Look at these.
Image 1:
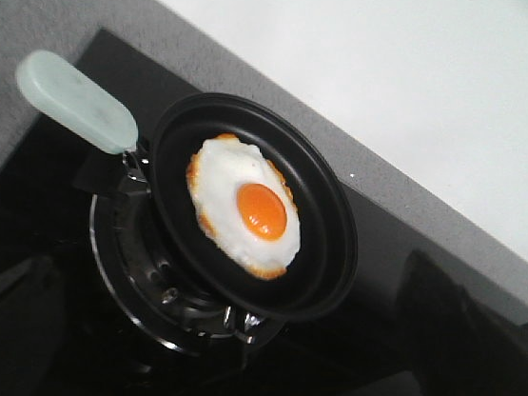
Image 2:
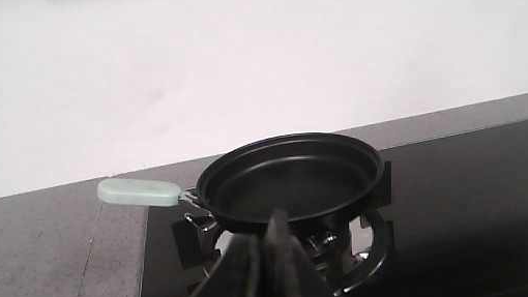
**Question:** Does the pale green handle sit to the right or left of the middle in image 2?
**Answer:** left

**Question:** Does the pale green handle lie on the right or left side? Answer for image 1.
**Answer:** left

